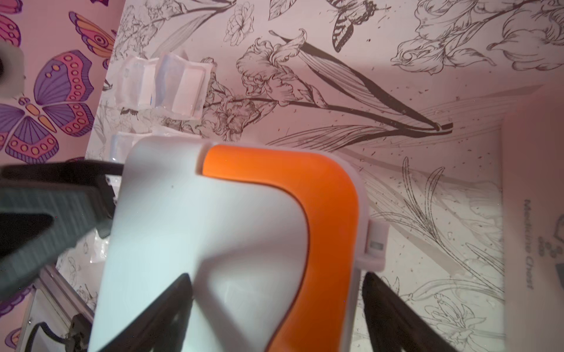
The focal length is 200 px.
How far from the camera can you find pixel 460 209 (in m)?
0.179

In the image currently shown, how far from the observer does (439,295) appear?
0.583ft

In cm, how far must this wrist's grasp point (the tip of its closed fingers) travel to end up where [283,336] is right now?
1.9

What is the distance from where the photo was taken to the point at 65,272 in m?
0.439

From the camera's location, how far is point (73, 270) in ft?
1.402

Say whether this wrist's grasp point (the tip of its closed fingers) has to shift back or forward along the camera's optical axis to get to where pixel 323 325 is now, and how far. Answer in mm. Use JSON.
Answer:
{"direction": "back", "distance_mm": 18}

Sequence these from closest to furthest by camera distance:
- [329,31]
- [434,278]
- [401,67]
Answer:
1. [434,278]
2. [401,67]
3. [329,31]

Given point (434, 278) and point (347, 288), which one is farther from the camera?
point (434, 278)

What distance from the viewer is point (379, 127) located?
213 mm

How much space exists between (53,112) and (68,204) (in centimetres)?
58.3

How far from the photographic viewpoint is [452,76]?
192mm

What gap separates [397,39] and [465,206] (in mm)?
172

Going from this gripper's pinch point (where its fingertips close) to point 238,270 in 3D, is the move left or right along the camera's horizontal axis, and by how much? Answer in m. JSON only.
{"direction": "left", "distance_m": 0.018}

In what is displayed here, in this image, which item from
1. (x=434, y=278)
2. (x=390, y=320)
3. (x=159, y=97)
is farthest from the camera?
(x=159, y=97)

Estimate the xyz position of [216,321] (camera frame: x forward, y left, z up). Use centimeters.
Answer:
(9.1, 2.8, -6.4)

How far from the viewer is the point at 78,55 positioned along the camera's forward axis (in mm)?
466

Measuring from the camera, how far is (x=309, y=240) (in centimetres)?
8.1

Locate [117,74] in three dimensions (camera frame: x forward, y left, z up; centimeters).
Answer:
(44.3, 35.7, 20.6)

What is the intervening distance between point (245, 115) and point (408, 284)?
0.265m

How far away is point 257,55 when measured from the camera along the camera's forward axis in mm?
292

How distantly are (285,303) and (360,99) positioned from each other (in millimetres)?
212

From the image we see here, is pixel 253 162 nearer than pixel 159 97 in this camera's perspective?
Yes

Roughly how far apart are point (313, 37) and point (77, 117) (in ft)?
1.923

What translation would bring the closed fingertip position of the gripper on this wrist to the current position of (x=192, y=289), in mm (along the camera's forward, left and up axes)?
(0, 41, -2)

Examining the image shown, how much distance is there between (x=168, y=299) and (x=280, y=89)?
0.814 ft

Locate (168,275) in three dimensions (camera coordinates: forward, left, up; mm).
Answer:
(100, 54, -48)

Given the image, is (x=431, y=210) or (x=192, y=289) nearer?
(x=192, y=289)
